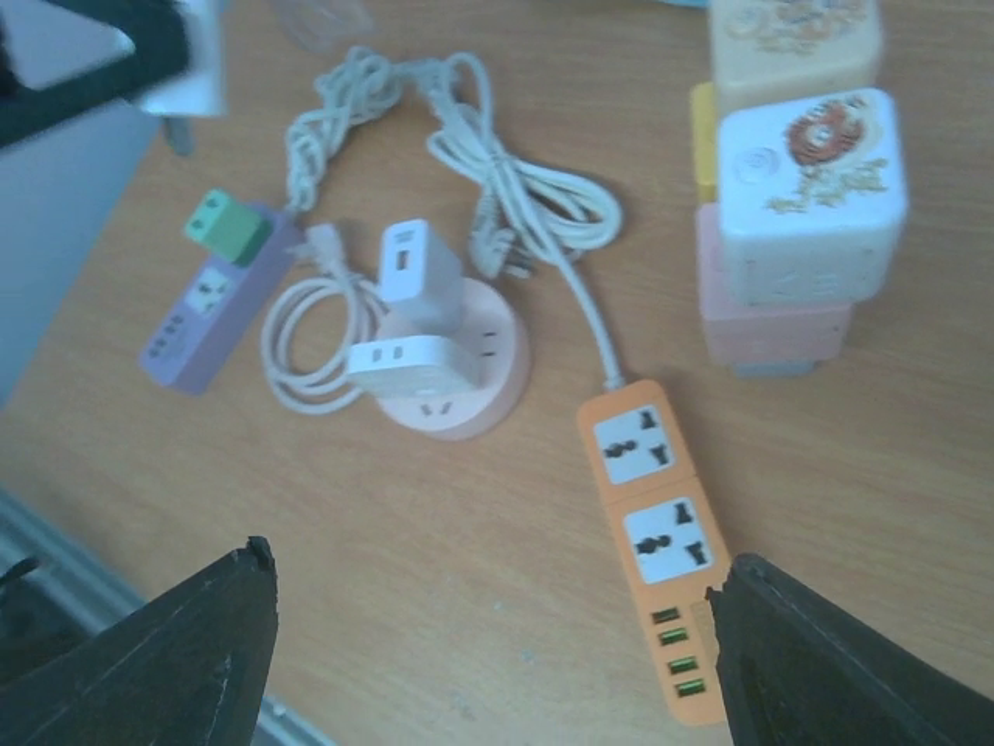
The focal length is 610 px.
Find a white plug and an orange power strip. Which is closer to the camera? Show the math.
White plug: at (420, 268), depth ≈ 33.8 cm
Orange power strip: at (668, 536), depth ≈ 29.1 cm
Comparison: 29.1 < 33.8
Answer: orange power strip
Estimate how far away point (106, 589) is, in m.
0.46
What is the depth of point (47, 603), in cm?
47.0
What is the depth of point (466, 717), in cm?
32.9
